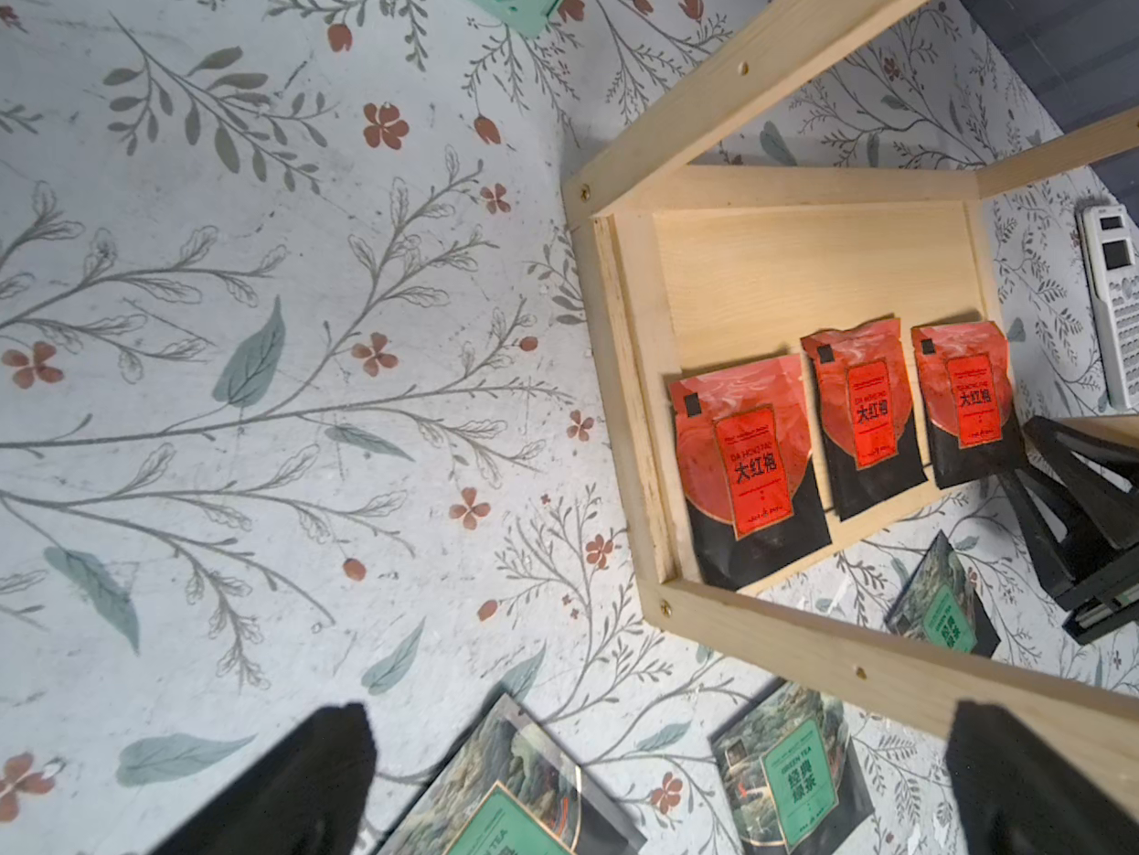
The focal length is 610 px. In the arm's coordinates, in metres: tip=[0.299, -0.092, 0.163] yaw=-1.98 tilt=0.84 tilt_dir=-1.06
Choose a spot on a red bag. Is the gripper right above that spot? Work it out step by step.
Red bag: pixel (748, 476)
Where the gripper would land: (415, 601)
Offset right in the image ≈ 0.131 m
Offset up in the image ≈ 0.042 m
Image right, in the arm's axes = (cos(yaw), sin(yaw)) = (cos(-1.98), sin(-1.98)) = (-0.398, -0.917)
Image up, in the arm's axes = (-sin(yaw), cos(yaw)) = (0.917, -0.398)
Move = offset right · image right + offset up · image up = 0.131 · (-0.398, -0.917) + 0.042 · (0.917, -0.398) = (-0.014, -0.137) m
Target = tip + move = (0.299, -0.092) + (-0.014, -0.137) = (0.285, -0.229) m
Length of the move = √((-0.014)² + (-0.137)²) = 0.138 m
Lined up (within 0.02 m)? 0.138 ≥ 0.02, so no
